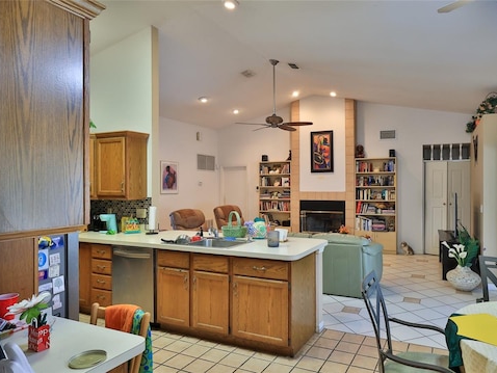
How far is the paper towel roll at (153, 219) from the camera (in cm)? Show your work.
Edge pixels: (152, 205), (152, 230)
True size ≈ 29.9 cm
Size in the image = 230 − 205 = 25 px
Focal length ≈ 340 px
Depth = focal length × true size ÷ size in the image = 340 × 29.9 ÷ 25 = 406.6 cm
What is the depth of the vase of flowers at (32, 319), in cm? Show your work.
Edge pixels: (34, 294), (34, 352)
True size ≈ 22.6 cm
Size in the image = 352 − 294 = 58 px
Depth = focal length × true size ÷ size in the image = 340 × 22.6 ÷ 58 = 132.5 cm
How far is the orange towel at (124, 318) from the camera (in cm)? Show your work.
Edge pixels: (105, 308), (140, 308)
True size ≈ 16.7 cm
Size in the image = 140 − 105 = 35 px
Depth = focal length × true size ÷ size in the image = 340 × 16.7 ÷ 35 = 162.2 cm
